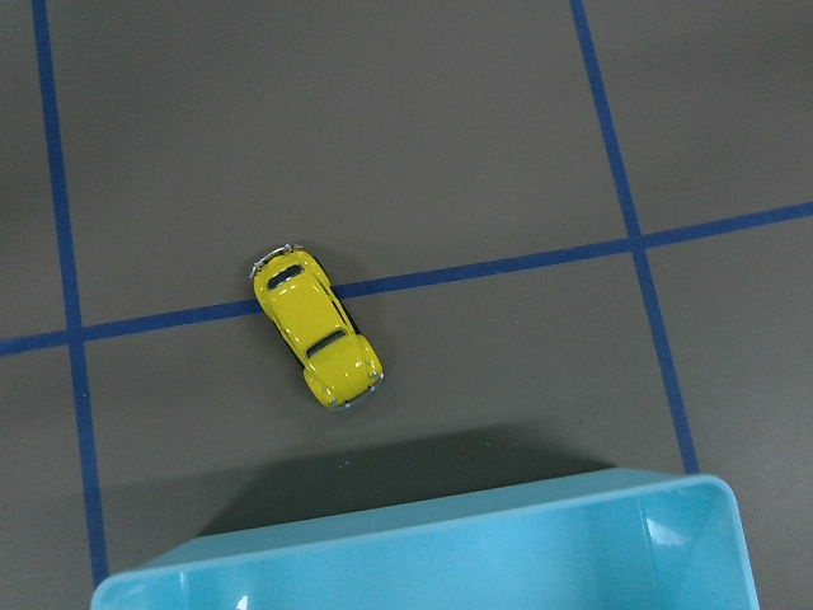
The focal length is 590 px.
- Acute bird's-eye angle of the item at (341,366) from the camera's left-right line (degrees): 59°
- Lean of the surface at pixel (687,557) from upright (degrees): 5°
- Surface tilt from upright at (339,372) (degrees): 70°
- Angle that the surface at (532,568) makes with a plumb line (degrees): 90°
